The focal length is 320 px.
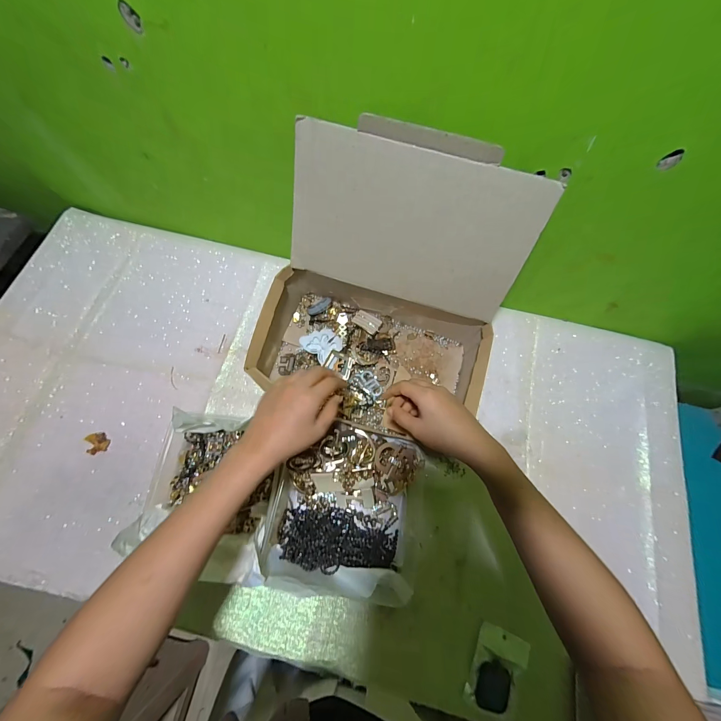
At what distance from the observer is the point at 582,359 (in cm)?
56.0

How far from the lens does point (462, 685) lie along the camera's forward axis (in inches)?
16.00

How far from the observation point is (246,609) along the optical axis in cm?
43.2

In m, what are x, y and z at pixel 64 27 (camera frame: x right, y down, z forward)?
(-0.314, -0.353, 0.334)

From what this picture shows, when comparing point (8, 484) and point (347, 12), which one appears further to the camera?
point (8, 484)

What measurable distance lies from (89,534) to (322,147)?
1.999ft

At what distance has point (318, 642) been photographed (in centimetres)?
42.3

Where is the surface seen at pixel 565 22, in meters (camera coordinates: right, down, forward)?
(0.259, -0.425, 0.397)

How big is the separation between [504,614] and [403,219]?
55.6cm

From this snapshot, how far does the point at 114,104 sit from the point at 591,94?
24.97 inches

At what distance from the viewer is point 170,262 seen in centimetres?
60.6

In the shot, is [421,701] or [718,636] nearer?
[421,701]

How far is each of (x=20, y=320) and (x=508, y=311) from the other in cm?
85.9

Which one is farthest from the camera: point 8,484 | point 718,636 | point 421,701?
point 718,636

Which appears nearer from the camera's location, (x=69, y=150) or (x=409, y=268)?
(x=409, y=268)

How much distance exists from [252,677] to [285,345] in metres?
0.487

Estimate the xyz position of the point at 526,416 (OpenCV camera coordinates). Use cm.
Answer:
(27.8, 9.5, 53.0)

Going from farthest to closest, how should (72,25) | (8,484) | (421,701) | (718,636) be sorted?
(718,636) → (8,484) → (421,701) → (72,25)

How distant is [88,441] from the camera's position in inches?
19.31

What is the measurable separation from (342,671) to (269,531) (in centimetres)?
20.5

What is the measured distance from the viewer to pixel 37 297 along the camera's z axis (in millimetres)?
562

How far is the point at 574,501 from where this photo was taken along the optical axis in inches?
18.92

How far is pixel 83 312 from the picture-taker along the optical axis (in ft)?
1.852
